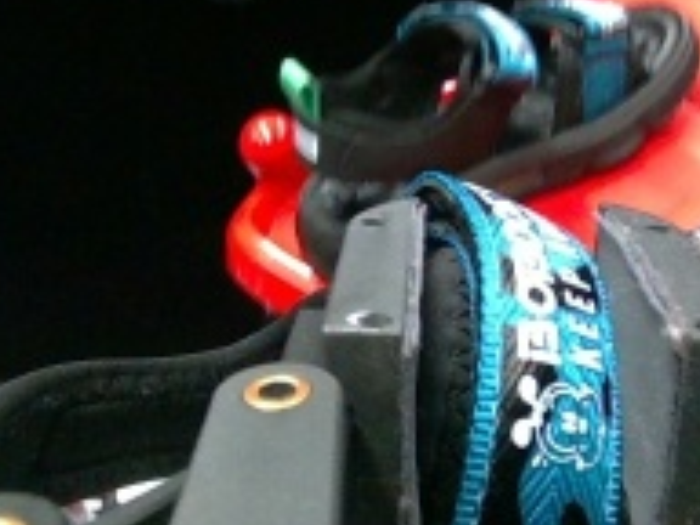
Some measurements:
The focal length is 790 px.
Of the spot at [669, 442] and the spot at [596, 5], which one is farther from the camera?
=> The spot at [596, 5] is further away.
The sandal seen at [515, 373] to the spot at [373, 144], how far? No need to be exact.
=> Looks like 0.21 metres.
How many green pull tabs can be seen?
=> One
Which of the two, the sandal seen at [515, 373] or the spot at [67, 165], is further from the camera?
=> The farther one is the spot at [67, 165].
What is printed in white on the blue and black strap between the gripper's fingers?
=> Lettering and a cartoon face
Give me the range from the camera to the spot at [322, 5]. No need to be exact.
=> The depth is 1.27 metres.
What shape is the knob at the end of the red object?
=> Round, like a ball
